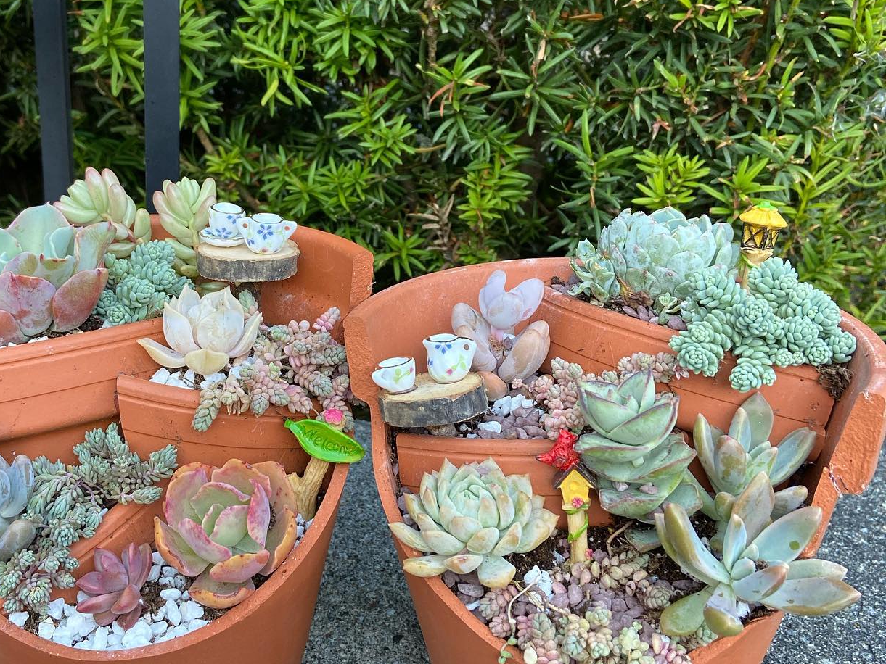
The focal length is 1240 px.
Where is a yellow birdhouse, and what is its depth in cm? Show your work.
Pixel: (576, 507)
Edges: (575, 463), (579, 560)
Size in pixels = √((579 − 575)² + (560 − 463)²) = 97 px
Physical size ≈ 3.6 cm
Depth = focal length × physical size ÷ size in pixels = 1240 × 3.6 ÷ 97 = 46.0 cm
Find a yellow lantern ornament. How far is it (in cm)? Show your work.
Pixel: (759, 235)
Edges: (742, 287), (769, 202)
Size in pixels = √((769 − 742)² + (287 − 202)²) = 89 px
Physical size ≈ 3.4 cm
Depth = focal length × physical size ÷ size in pixels = 1240 × 3.4 ÷ 89 = 47.4 cm
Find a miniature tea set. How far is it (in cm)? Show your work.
Pixel: (247, 228)
Edges: (208, 223), (294, 233)
Size in pixels = √((294 − 208)² + (233 − 223)²) = 87 px
Physical size ≈ 3.6 cm
Depth = focal length × physical size ÷ size in pixels = 1240 × 3.6 ÷ 87 = 51.3 cm
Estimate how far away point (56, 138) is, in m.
0.655
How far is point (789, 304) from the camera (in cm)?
46.9
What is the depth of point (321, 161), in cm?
70.2
